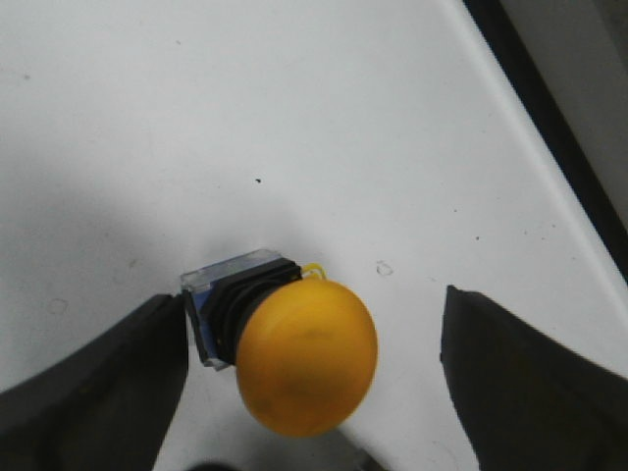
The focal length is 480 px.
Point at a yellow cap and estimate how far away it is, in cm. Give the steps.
Location: (306, 358)
Opposite edges: (265, 424), (349, 290)
Size in pixels = √((349 - 265)² + (424 - 290)²) = 158 px
Physical size ≈ 3.8 cm
Depth = focal length · physical size / size in pixels = 480 · 3.8 / 158 = 11.5 cm
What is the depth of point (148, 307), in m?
0.106
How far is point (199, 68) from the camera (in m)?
0.177
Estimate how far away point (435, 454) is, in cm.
23.2
